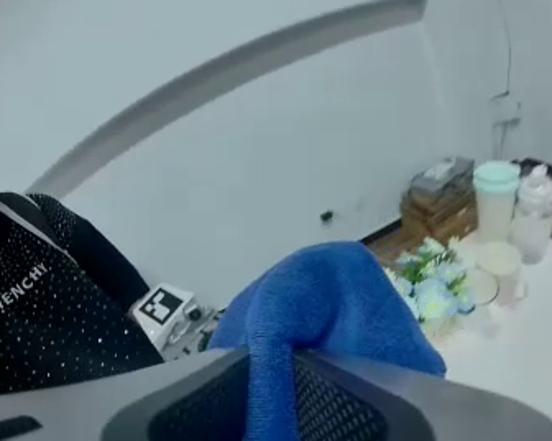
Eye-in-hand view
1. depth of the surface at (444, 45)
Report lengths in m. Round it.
~1.3m.
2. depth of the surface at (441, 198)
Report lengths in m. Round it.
~1.4m.
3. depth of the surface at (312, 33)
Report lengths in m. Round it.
~1.2m.
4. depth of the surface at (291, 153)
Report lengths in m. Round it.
~1.5m.
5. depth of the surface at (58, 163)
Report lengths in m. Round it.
~1.1m.
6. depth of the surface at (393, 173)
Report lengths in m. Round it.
~1.7m.
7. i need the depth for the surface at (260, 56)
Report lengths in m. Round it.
~1.2m.
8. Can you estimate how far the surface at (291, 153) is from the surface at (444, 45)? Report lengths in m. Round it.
~1.3m.
